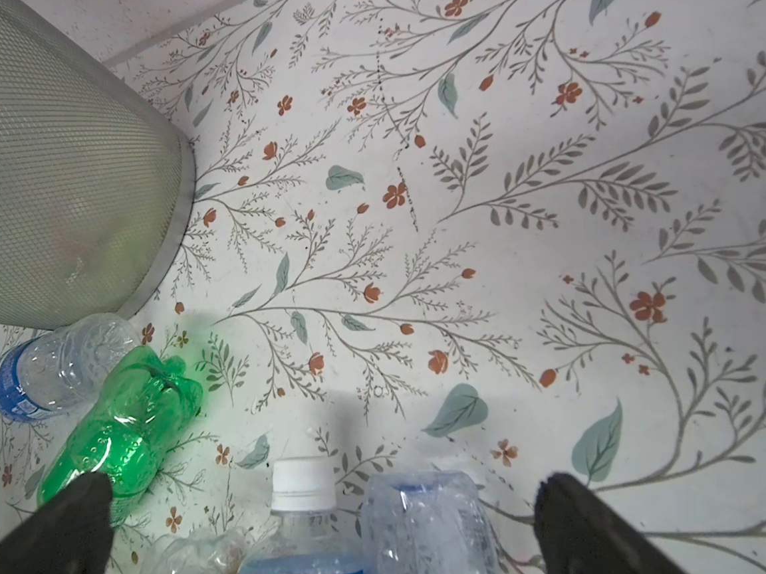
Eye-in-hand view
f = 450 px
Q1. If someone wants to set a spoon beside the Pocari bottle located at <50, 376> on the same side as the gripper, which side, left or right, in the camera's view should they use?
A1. right

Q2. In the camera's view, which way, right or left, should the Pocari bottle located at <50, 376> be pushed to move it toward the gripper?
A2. right

